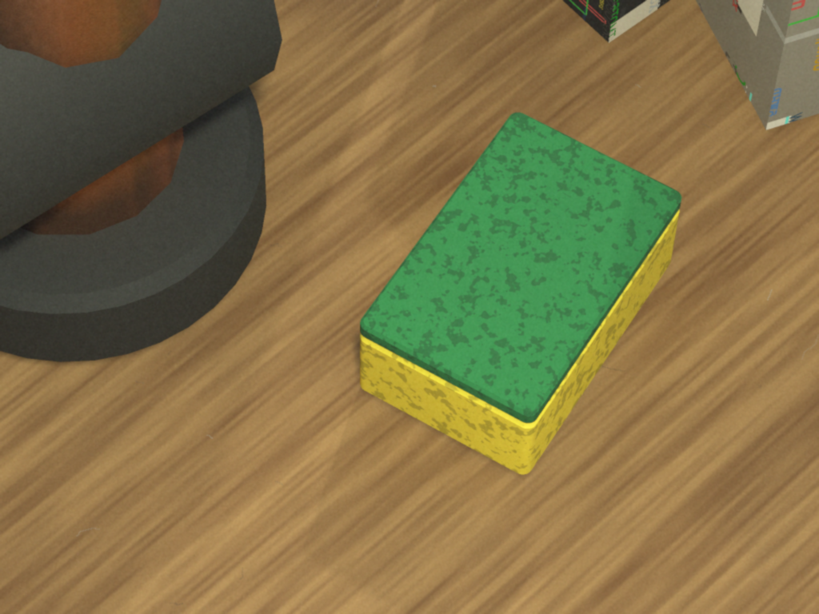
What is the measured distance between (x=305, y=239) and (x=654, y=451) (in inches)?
4.95

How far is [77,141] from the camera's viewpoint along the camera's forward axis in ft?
2.487

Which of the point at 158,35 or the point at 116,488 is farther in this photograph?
the point at 116,488

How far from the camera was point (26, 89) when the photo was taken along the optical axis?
2.435 ft

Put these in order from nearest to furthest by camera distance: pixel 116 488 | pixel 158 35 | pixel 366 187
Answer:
pixel 158 35, pixel 116 488, pixel 366 187

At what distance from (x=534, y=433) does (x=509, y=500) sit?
0.026 m

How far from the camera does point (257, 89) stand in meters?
0.891

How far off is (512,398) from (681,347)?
0.247 feet

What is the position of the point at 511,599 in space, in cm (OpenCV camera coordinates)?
(2.9, 8.2, 80.0)

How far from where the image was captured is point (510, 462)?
81.6cm

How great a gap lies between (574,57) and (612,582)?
0.604ft

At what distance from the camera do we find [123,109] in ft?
2.501

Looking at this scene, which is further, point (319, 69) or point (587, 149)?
point (319, 69)

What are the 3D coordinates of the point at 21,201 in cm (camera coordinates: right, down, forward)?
(-10.4, -2.8, 75.8)

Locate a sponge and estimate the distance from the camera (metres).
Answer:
(518, 292), 0.809 metres

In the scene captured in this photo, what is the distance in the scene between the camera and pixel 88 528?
809 millimetres

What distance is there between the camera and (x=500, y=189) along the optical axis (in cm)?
82.8

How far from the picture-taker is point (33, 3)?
0.719m
